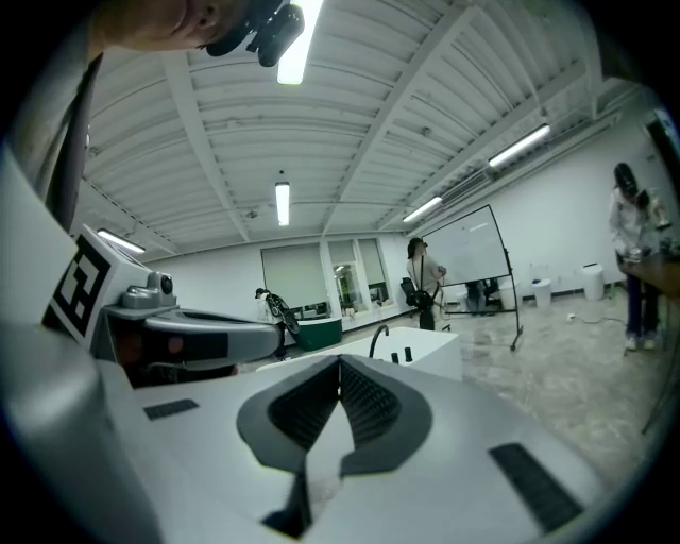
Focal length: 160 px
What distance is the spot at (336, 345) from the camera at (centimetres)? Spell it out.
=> Three hundred fifteen centimetres
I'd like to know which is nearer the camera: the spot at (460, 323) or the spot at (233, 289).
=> The spot at (460, 323)
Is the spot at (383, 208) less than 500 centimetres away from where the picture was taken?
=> Yes
